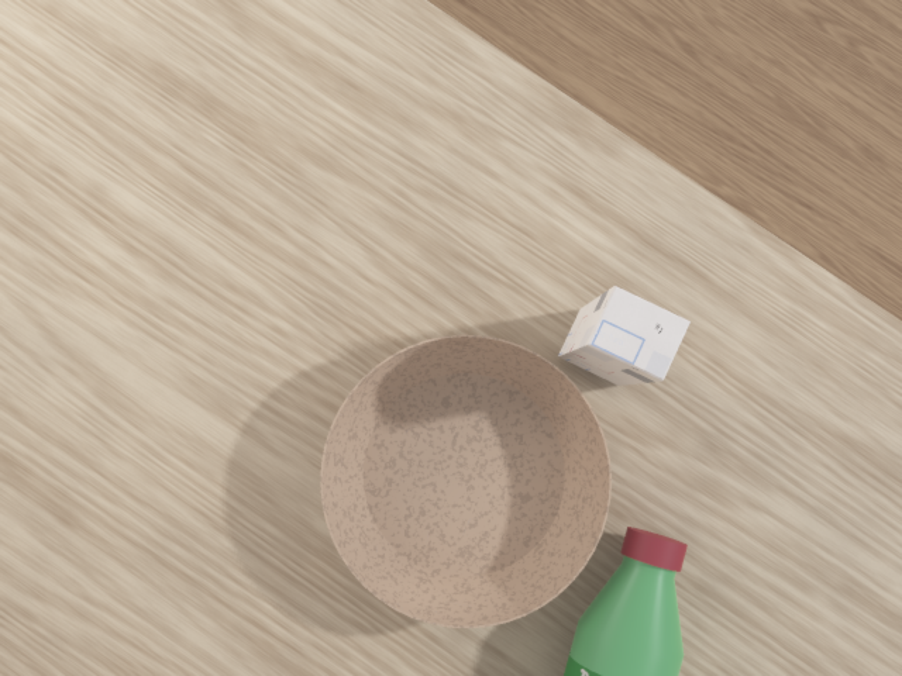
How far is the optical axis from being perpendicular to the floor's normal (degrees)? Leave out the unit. 86
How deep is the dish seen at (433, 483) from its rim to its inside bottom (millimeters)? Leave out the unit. 37
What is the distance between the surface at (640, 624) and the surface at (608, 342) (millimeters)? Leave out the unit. 140
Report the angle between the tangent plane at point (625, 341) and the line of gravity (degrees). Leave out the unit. 90
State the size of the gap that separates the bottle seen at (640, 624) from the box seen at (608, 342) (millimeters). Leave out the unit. 70
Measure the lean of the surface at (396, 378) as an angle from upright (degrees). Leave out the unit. 27
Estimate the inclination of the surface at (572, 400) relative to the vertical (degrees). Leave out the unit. 20
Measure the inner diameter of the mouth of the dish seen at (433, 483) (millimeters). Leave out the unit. 137
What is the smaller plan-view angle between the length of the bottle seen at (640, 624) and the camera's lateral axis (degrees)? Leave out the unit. 74
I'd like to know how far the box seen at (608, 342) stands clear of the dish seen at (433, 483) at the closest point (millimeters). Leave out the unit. 9
